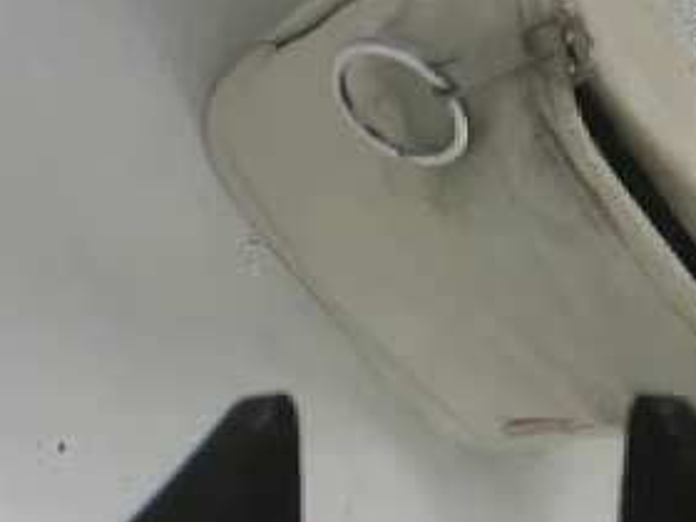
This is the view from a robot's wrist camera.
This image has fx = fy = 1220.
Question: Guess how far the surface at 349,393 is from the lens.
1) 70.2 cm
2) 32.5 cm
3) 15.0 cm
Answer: 2

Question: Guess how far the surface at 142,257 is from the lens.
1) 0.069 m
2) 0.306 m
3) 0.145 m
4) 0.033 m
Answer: 2

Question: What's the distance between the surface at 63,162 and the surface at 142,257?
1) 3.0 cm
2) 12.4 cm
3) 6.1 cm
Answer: 1

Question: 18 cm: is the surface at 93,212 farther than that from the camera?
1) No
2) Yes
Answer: 2

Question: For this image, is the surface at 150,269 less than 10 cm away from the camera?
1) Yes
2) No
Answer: 2

